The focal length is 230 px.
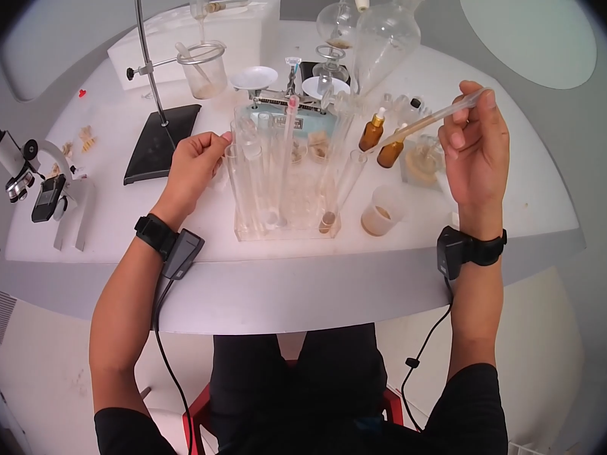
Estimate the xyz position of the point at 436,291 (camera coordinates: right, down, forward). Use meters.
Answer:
(0.221, 0.105, 0.334)

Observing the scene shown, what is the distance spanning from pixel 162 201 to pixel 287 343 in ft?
1.604

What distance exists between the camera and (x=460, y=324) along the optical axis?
29.2 cm

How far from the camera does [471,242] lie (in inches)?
9.08

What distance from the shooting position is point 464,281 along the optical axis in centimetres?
26.8

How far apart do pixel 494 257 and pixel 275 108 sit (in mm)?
421

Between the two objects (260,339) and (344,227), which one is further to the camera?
(260,339)

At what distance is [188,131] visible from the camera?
0.404 m

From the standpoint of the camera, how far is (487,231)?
0.210 m

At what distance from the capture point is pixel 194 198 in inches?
11.61

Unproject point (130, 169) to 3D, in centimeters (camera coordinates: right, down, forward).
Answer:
(-32.8, -11.3, 34.4)

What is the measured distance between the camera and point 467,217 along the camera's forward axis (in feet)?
0.746

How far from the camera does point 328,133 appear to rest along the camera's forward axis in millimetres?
409

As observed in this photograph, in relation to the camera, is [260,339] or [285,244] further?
[260,339]

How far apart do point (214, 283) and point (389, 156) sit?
354 mm

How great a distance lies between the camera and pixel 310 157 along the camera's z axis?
0.385m

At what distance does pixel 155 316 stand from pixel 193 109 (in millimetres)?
405

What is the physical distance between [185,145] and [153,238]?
0.454 feet

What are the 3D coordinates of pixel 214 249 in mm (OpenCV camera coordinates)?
(-127, 30, 316)

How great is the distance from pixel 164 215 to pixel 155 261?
62 millimetres
